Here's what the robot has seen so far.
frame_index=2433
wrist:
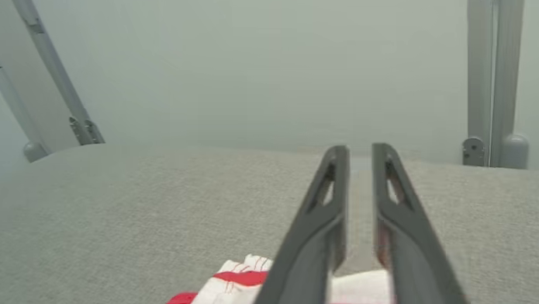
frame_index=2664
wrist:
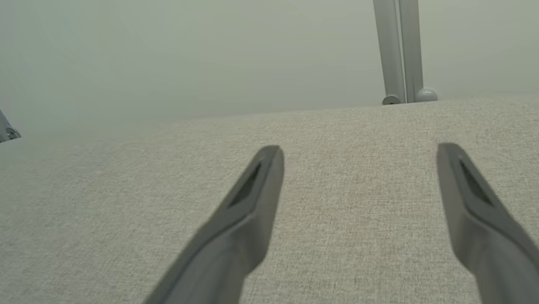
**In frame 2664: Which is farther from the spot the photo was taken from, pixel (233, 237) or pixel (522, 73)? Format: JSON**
{"answer": "pixel (522, 73)"}

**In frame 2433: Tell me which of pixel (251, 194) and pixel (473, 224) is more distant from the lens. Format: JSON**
{"answer": "pixel (251, 194)"}

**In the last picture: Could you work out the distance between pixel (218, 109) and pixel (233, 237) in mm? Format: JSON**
{"answer_mm": 800}

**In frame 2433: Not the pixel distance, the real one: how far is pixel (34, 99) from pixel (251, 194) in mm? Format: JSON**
{"answer_mm": 907}

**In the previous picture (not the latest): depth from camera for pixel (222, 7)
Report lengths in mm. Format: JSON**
{"answer_mm": 728}

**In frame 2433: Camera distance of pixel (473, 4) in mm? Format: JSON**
{"answer_mm": 494}

